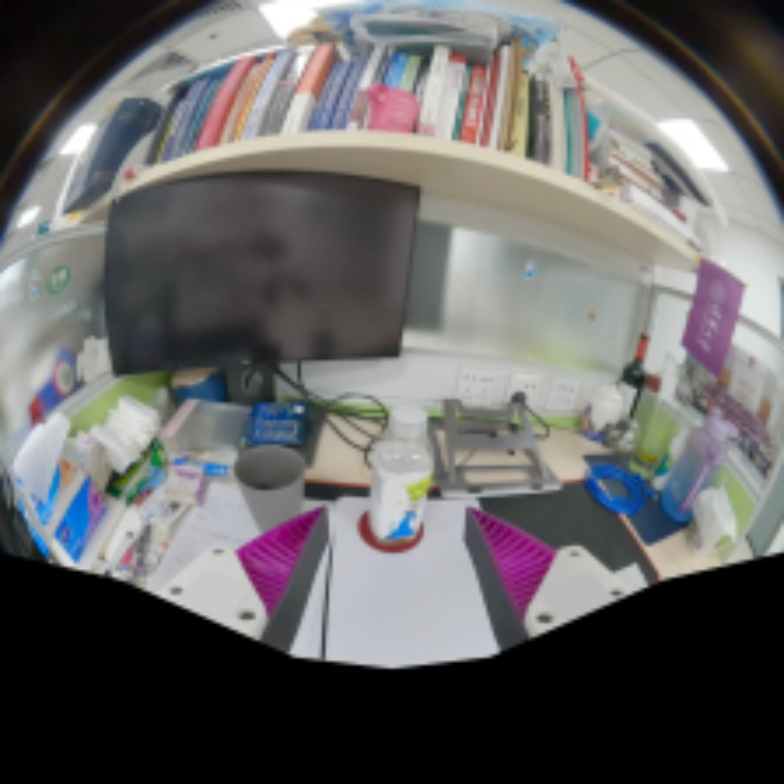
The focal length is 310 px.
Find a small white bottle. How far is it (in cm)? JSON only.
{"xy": [397, 484], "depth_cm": 30.9}
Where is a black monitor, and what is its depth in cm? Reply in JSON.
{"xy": [264, 274], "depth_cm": 42.7}
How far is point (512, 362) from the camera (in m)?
0.642
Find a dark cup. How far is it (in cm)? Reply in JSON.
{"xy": [271, 467], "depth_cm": 36.6}
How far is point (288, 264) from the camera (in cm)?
43.4
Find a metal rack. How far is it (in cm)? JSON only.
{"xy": [484, 439], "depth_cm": 53.9}
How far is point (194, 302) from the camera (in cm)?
40.0
